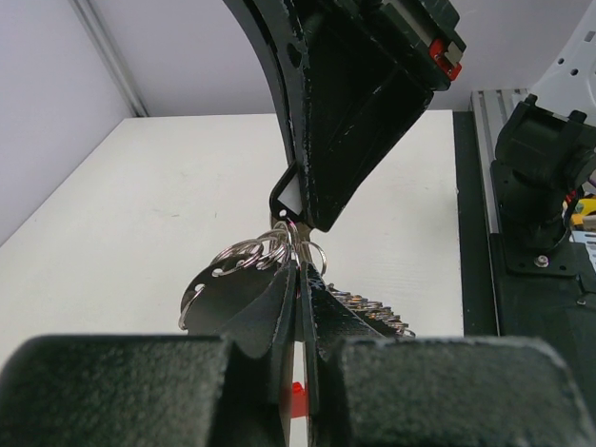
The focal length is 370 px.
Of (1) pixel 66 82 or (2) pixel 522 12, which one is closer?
(2) pixel 522 12

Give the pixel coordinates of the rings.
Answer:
(248, 251)

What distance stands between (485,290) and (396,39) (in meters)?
0.345

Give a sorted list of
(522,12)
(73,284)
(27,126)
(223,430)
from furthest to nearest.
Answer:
(27,126), (522,12), (73,284), (223,430)

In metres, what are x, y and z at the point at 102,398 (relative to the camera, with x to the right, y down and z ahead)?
(-0.016, 0.015, 0.031)

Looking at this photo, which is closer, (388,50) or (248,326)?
(248,326)

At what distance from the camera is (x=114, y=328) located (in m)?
0.455

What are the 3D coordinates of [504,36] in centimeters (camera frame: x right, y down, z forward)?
(33.9, -30.7, 60.7)

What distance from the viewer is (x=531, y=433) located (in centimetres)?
2.9

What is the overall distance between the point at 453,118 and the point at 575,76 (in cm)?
30.8

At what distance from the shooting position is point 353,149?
0.562 feet

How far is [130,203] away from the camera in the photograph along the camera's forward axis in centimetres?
62.6

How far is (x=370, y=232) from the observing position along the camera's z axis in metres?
0.492

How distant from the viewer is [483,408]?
0.098 ft

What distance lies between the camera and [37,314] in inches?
19.41

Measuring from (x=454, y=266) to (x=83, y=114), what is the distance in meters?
0.742

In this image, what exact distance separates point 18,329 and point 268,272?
498 mm

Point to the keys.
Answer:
[374,308]

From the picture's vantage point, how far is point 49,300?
507 mm
